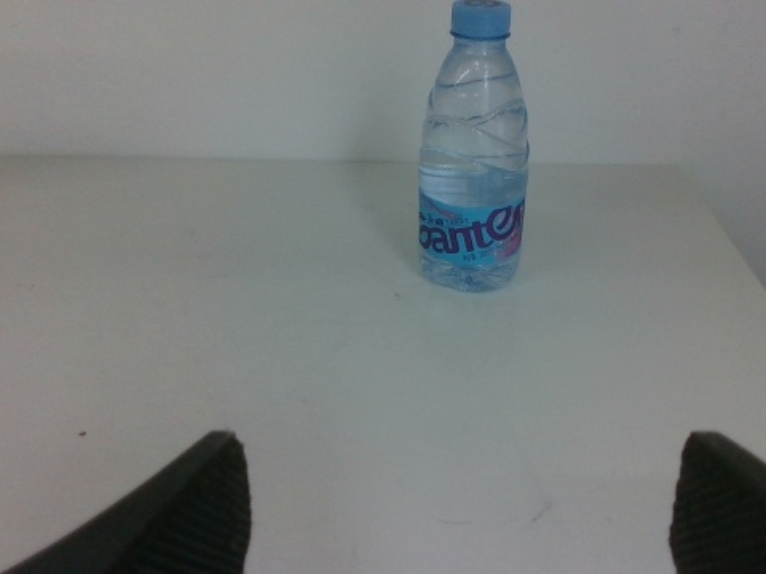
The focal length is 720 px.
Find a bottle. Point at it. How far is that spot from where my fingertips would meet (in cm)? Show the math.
Where the fingertips would meet: at (468, 478), depth ≈ 11.9 cm
Bottle: at (476, 150), depth ≈ 40.8 cm
Ahead = object depth - fingertip depth = 40.8 - 11.9 = 28.9 cm
Right of the fingertips ≈ 2.1 cm
Down from the fingertips ≈ -10.8 cm
Total distance = sqrt(ahead^2 + right^2 + down^2) = sqrt(28.9^2 + 2.1^2 + (-10.8)^2) = 30.9 cm
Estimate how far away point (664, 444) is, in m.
0.341
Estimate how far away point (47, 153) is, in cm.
65.1
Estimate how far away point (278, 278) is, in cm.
47.3
